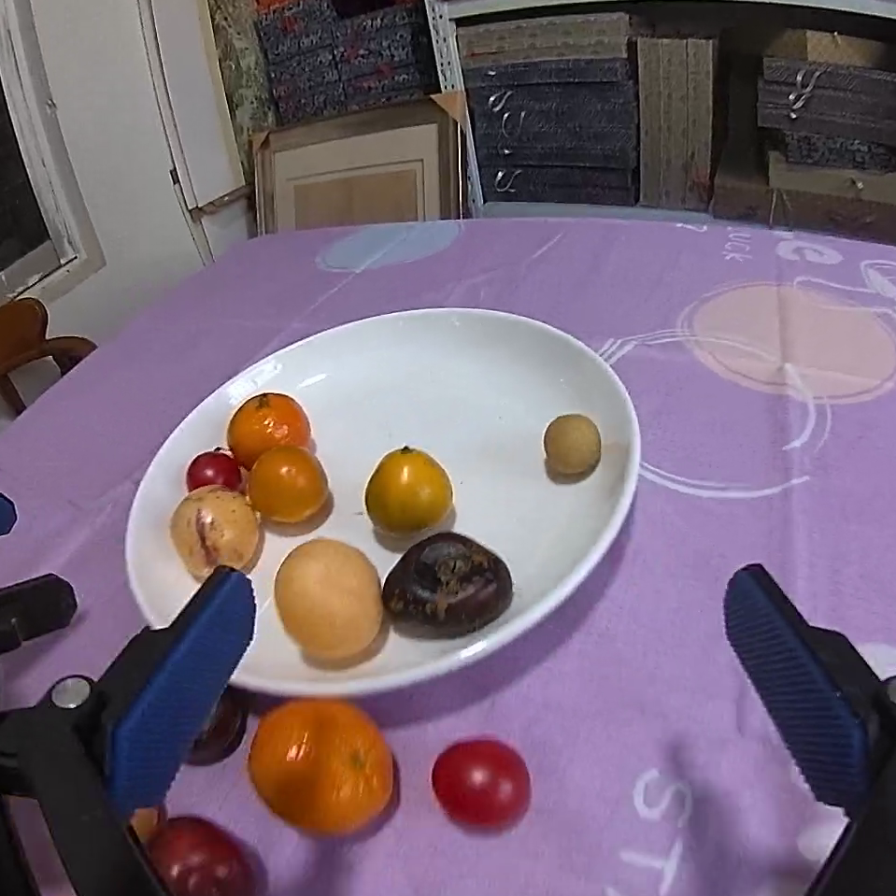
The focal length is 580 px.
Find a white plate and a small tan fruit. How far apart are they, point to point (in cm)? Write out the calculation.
White plate: at (459, 349), depth ≈ 35.1 cm
Small tan fruit: at (572, 444), depth ≈ 25.8 cm
Gap across the image ≈ 7.7 cm
Depth gap = 35.1 − 25.8 = 9.3 cm
Straight-line distance = √(gap across the image² + depth gap²) = √(7.7² + 9.3²) = 12.1 cm
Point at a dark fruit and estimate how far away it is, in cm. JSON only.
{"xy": [448, 582], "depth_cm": 20.5}
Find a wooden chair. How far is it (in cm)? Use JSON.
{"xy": [1, 349], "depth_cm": 76.9}
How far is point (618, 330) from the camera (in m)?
0.39
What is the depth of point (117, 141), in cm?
110.2
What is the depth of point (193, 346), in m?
0.48
